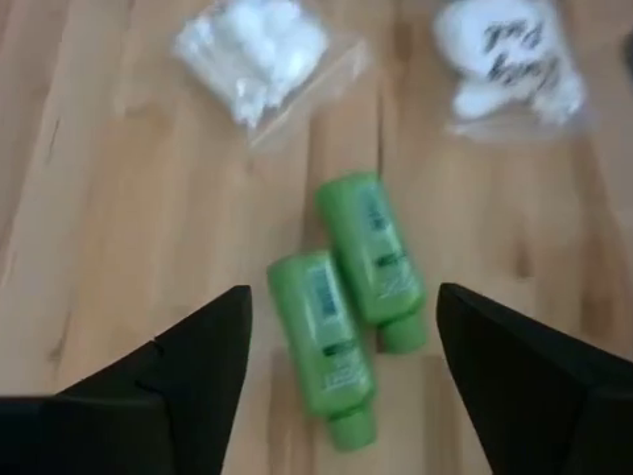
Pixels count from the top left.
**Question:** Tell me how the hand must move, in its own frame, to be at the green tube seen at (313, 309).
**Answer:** left 1.1 centimeters, down 5.6 centimeters, forward 9.6 centimeters

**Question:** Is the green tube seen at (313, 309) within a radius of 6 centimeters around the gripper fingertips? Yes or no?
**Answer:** no

